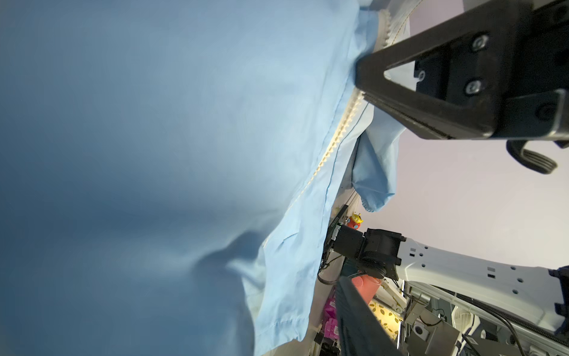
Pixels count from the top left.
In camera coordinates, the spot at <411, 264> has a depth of 33.3cm.
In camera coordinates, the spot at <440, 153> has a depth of 57.0cm.
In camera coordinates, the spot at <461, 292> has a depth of 30.1cm.
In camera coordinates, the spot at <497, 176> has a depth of 52.4cm.
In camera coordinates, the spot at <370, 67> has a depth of 10.1cm.
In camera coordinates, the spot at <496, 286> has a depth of 27.0cm.
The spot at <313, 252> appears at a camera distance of 26.8cm.
